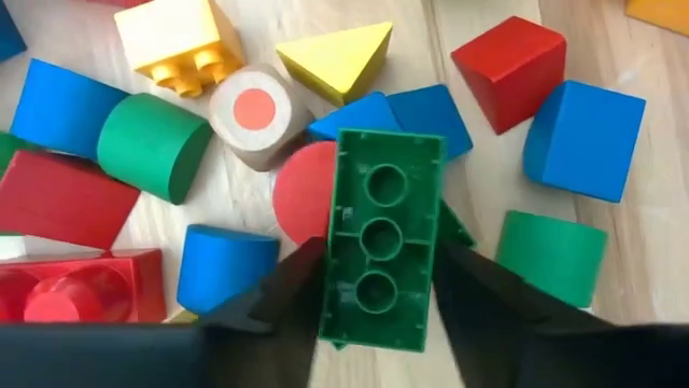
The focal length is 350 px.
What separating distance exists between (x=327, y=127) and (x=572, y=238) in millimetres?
99

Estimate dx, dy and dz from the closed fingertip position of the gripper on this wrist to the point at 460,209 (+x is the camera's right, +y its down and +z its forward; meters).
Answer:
(0.038, -0.014, 0.038)

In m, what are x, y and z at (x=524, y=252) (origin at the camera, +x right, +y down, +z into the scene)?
(0.068, 0.021, 0.133)

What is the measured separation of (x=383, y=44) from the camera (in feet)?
0.40

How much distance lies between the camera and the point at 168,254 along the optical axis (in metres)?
0.15

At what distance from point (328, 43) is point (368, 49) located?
0.01m

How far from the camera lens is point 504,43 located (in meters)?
0.13

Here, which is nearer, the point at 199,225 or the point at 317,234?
the point at 317,234

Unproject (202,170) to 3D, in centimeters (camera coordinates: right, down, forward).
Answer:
(-6.2, -1.1, 14.8)

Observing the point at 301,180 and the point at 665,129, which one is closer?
the point at 301,180

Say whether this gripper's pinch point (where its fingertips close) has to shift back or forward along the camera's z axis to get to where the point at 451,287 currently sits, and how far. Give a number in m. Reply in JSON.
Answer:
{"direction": "back", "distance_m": 0.020}

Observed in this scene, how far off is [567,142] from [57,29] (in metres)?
0.21

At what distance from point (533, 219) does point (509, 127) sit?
3.9 centimetres

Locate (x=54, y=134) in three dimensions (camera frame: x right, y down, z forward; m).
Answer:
(-0.110, -0.024, 0.130)

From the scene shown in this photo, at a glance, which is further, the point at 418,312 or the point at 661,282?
the point at 661,282

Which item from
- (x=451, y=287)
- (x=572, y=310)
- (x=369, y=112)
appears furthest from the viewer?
(x=369, y=112)

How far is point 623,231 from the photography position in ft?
0.49

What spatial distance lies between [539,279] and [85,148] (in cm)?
18.2

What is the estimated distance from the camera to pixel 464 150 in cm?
13.4

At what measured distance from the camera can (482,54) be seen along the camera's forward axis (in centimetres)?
13.4

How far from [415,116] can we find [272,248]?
7.5cm

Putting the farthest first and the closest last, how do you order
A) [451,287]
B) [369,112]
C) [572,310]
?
1. [369,112]
2. [451,287]
3. [572,310]

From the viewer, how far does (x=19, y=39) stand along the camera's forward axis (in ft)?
0.48

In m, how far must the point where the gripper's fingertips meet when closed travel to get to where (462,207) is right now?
0.06

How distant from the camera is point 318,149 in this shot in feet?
0.38

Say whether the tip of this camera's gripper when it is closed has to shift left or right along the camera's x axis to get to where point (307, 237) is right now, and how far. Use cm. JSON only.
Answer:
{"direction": "left", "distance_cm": 2.4}

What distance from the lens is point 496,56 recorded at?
0.13 m
